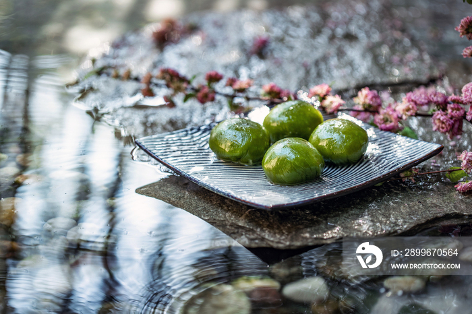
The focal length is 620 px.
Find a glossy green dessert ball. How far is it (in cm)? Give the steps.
Position in the image: (292, 162)
Opposite edges: (262, 164), (323, 160)
Size in the image = √((323 − 262)² + (164 − 160)²) = 61 px
Physical size ≈ 4.3 cm
Depth = focal length × physical size ÷ size in the image = 620 × 4.3 ÷ 61 = 43.7 cm
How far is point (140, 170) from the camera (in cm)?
50.2
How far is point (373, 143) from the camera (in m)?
0.49
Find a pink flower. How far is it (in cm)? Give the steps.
Position in the image: (388, 120)
Opposite edges: (378, 113), (400, 129)
Size in the image = √((400 − 378)² + (129 − 113)²) = 27 px
Physical size ≈ 2.3 cm
Depth = focal length × physical size ÷ size in the image = 620 × 2.3 ÷ 27 = 52.8 cm
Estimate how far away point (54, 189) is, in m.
0.48
